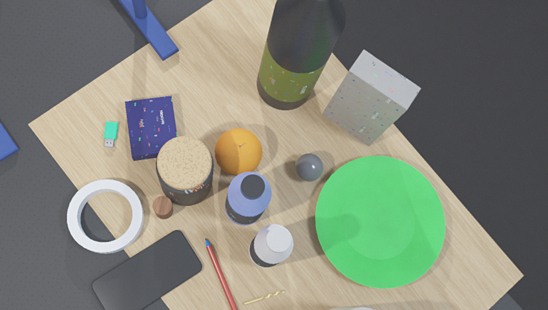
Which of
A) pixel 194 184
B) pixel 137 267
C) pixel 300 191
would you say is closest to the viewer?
pixel 194 184

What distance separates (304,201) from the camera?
90.6 cm

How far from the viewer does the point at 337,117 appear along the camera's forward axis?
0.916m

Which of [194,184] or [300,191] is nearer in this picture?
[194,184]

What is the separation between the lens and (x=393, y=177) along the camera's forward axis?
3.022ft

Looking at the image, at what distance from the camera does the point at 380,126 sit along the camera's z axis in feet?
2.787

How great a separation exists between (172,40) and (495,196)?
4.460 ft

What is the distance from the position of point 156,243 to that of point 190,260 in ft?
0.182

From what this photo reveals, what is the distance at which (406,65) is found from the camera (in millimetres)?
2007

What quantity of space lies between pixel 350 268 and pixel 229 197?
22.1cm

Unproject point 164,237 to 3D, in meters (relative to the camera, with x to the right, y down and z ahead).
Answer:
(-0.156, 0.119, 0.861)

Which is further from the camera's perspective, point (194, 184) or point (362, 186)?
point (362, 186)

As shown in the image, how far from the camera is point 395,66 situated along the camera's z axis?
6.566 feet

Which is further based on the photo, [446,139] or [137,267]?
[446,139]

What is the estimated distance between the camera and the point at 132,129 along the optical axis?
0.876 meters

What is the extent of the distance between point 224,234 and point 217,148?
128 millimetres

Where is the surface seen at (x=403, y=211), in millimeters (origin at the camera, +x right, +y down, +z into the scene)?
(197, 86, 916)

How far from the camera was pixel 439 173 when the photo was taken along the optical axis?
1.928 metres

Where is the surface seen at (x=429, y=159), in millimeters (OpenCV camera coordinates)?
(499, 13, 1936)

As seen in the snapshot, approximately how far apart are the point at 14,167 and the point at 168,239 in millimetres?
246

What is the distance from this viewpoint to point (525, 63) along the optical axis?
2.061 meters

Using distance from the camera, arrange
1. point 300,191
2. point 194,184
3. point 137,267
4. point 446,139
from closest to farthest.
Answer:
point 194,184 < point 137,267 < point 300,191 < point 446,139

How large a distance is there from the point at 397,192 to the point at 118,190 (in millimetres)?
415
